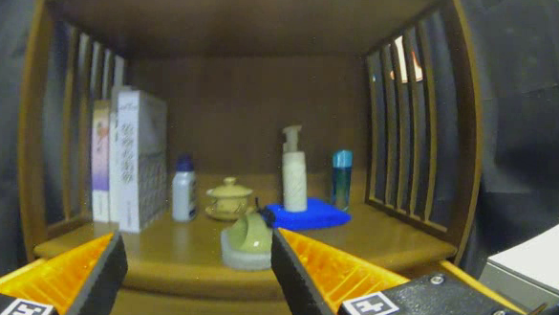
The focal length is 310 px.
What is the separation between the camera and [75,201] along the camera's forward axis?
408mm

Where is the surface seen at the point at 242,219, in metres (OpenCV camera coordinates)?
(-0.045, 0.095, 0.407)

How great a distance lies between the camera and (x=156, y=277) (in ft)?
1.019

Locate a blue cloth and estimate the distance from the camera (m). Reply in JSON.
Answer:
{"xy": [311, 214], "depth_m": 0.531}

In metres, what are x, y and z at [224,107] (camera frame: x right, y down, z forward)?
(-0.114, -0.118, 0.634)

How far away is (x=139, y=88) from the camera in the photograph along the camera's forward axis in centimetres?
60.8

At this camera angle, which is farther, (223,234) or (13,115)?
(13,115)

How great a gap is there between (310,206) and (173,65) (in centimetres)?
43.8

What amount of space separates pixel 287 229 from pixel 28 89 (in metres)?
0.432

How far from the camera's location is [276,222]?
0.499 metres

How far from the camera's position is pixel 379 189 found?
63.9 cm

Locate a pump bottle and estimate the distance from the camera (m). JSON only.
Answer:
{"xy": [293, 170], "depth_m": 0.576}

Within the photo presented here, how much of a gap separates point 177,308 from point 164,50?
51.8cm

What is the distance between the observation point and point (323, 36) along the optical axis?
1.678 feet

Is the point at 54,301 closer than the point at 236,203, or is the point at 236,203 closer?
the point at 54,301

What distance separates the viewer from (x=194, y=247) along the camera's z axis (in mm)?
410

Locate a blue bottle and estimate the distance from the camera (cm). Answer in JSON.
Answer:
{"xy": [342, 179], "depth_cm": 57.8}

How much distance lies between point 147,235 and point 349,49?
0.539 meters

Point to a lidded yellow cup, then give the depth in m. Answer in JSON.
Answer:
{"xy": [229, 197], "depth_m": 0.523}

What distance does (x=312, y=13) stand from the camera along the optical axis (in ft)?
1.325

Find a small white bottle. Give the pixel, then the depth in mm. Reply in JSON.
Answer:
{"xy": [183, 191], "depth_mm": 504}

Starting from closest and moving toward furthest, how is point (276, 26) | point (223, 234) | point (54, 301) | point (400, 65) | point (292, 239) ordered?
1. point (54, 301)
2. point (292, 239)
3. point (223, 234)
4. point (276, 26)
5. point (400, 65)
